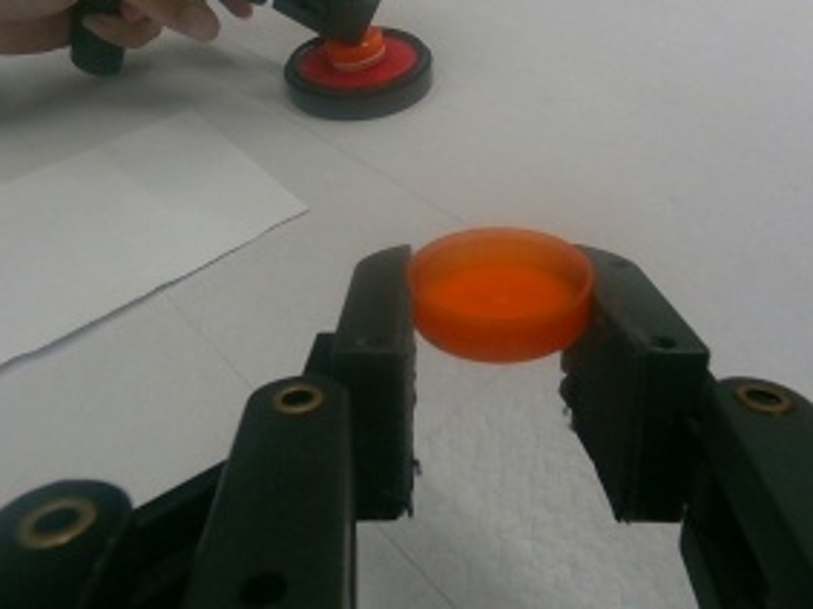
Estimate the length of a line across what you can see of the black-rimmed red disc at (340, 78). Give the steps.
True size ≈ 6.3 cm
Opposite edges: (289, 85), (429, 67)
Apparent size = √((429 - 289)² + (85 - 67)²) = 141 px
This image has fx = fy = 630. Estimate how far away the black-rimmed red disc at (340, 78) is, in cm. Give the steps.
Distance from the camera = focal length · true size / apparent size = 630 · 6.3 / 141 = 28.1 cm
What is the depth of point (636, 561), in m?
0.135
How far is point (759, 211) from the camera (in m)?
0.217
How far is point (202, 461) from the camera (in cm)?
15.9
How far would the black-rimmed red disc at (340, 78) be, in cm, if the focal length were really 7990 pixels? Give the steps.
Distance from the camera = focal length · true size / apparent size = 7990 · 6.3 / 141 = 357.0 cm
